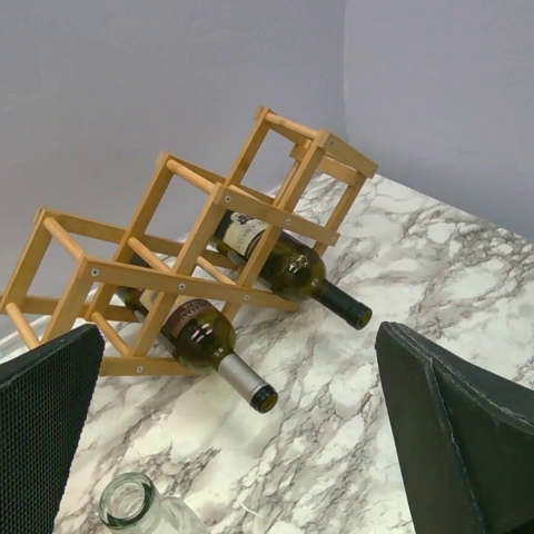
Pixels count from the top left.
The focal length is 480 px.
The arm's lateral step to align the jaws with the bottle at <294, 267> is 5.0 cm right.
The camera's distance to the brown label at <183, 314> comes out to 54.2 cm.
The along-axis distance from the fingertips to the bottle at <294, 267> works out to 30.7 cm.
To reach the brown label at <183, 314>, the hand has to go left.
